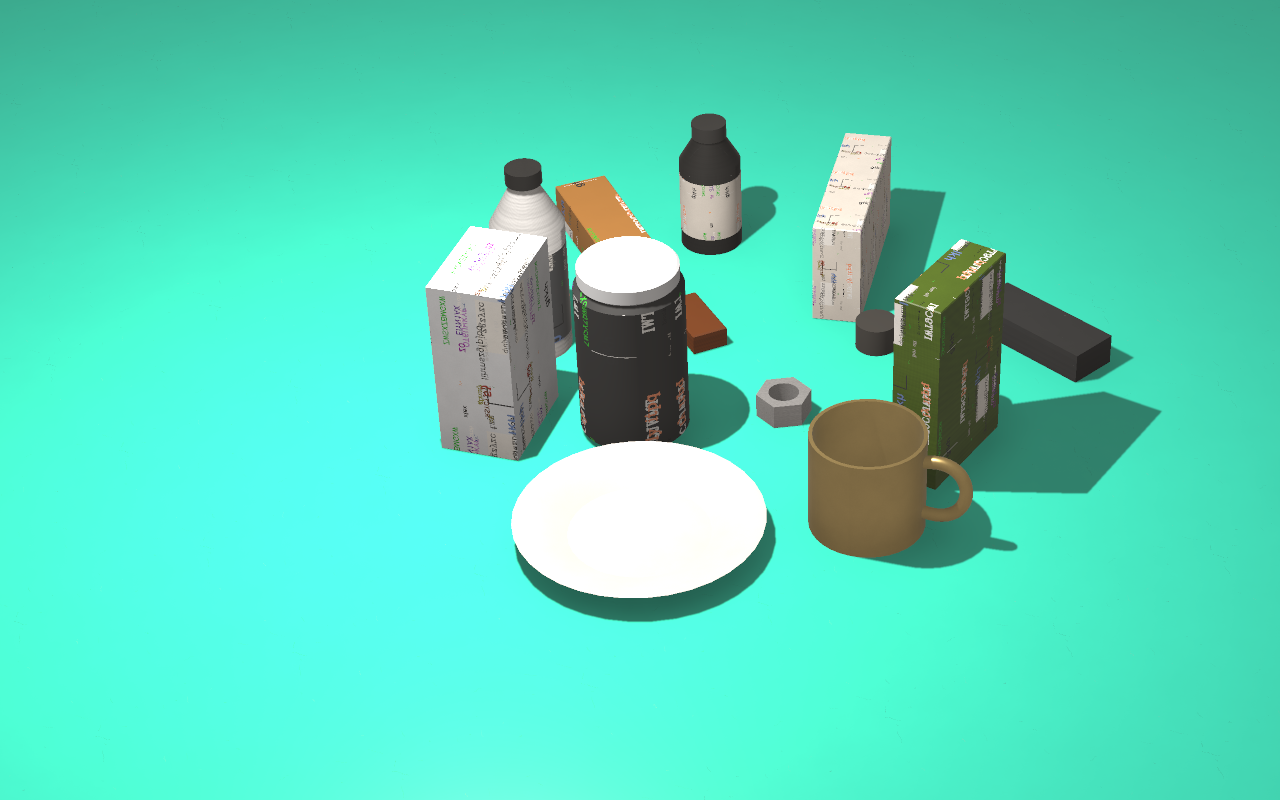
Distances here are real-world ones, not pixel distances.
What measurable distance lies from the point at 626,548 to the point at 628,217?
423 millimetres

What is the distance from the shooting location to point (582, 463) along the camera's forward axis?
198.3 centimetres

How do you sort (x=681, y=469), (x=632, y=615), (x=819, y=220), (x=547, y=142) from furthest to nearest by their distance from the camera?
(x=547, y=142) → (x=819, y=220) → (x=681, y=469) → (x=632, y=615)

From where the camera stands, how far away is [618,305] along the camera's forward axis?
1937mm

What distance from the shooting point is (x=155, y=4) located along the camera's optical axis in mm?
2695

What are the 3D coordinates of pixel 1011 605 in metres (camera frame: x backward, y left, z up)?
(-1.849, -0.266, -0.147)

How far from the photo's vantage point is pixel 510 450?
2.010 m

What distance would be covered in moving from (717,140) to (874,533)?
45.9 cm

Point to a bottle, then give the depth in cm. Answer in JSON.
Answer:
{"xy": [710, 189], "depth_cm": 221.2}

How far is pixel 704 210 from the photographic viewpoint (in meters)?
2.225

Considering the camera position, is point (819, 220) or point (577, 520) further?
point (819, 220)

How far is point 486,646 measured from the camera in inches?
72.26

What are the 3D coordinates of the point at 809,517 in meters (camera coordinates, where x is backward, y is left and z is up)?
(-1.925, -0.126, -0.088)

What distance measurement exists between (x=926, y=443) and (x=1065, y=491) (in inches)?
5.66

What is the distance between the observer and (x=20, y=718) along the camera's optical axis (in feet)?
5.881

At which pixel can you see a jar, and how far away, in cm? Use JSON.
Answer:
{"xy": [631, 341], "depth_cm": 195.0}

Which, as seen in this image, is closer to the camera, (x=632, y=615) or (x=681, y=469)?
(x=632, y=615)

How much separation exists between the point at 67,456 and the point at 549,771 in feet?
1.784

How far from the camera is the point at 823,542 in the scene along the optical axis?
1.912 meters
